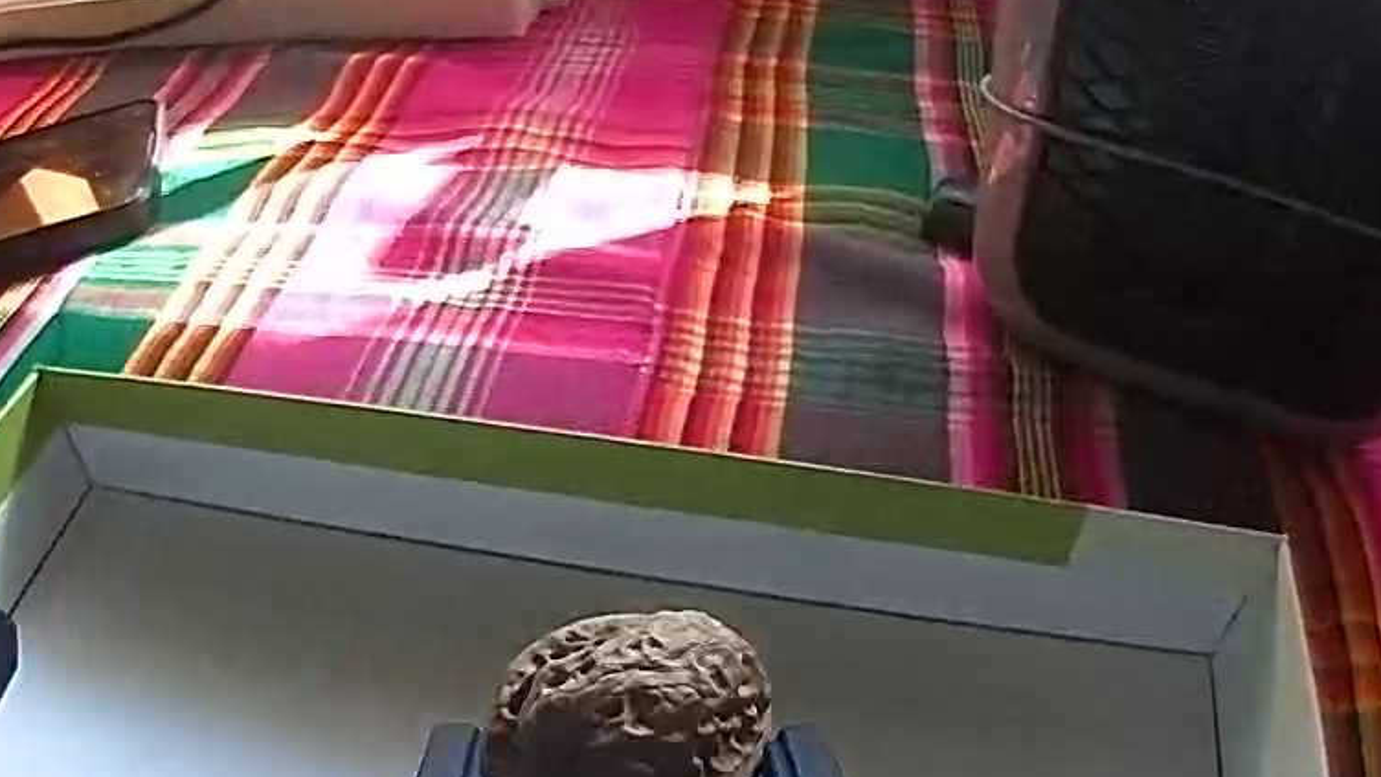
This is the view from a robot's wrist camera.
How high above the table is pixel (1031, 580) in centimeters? 1.8cm
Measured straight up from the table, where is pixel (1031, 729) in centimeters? 0.0cm
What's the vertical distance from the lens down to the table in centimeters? 17.0cm
